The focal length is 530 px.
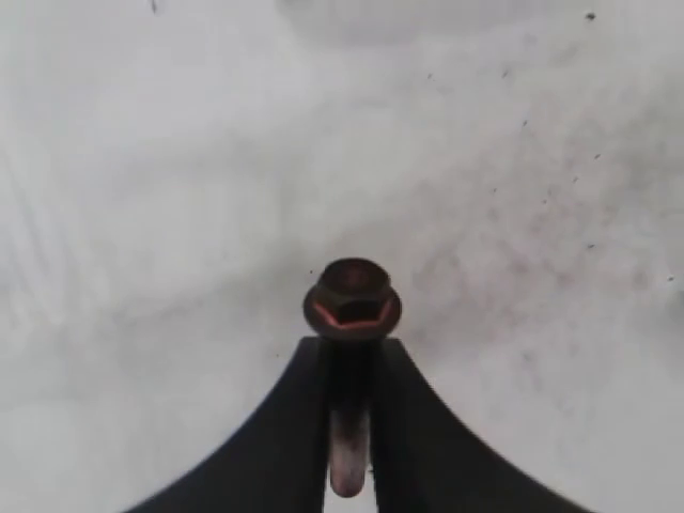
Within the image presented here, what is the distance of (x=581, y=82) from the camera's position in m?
0.27

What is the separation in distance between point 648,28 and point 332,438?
27.9cm

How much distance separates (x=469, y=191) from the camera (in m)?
0.26

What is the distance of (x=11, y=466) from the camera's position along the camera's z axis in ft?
0.68

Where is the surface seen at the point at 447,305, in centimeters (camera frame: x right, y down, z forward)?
(4.9, 3.4, 25.0)

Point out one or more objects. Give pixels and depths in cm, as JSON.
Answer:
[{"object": "rusty bolt", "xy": [353, 304], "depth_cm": 9.8}]

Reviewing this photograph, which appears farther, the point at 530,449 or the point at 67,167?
the point at 530,449

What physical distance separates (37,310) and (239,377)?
84 millimetres

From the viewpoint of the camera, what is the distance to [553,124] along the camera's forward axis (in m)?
0.27

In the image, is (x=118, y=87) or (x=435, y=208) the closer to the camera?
(x=118, y=87)

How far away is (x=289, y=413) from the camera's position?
8.3 cm

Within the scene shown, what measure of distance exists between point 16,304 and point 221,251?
8.0 centimetres

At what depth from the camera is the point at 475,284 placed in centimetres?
25.4

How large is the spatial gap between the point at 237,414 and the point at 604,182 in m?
0.21

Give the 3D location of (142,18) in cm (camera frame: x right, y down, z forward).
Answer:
(-8.4, -9.1, 22.4)

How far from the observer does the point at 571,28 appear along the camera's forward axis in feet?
0.90

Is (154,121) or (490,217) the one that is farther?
(490,217)

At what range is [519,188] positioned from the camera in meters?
0.26
